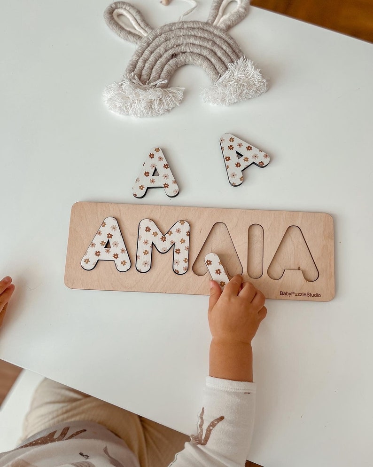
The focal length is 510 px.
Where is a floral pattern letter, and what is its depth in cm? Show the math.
Position in the image: (163, 244)
Endpoints: (137, 244), (189, 245)
Apparent span = √((189 - 137)² + (245 - 244)²) = 52 px
Real span ≈ 5.9 cm
Distance = focal length × real span / apparent span = 510 × 5.9 / 52 = 57.9 cm
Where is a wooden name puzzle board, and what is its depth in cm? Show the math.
Position in the image: (190, 240)
Endpoints: (68, 243), (333, 255)
Apparent span = √((333 - 68)² + (255 - 243)²) = 265 px
Real span ≈ 30.1 cm
Distance = focal length × real span / apparent span = 510 × 30.1 / 265 = 57.9 cm
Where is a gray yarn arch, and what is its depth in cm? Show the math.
Position in the image: (183, 51)
Endpoints: (130, 59), (237, 43)
Apparent span = √((237 - 130)² + (59 - 43)²) = 108 px
Real span ≈ 13.0 cm
Distance = focal length × real span / apparent span = 510 × 13.0 / 108 = 61.4 cm
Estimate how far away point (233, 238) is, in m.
0.581
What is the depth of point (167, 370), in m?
0.549
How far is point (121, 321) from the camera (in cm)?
56.8
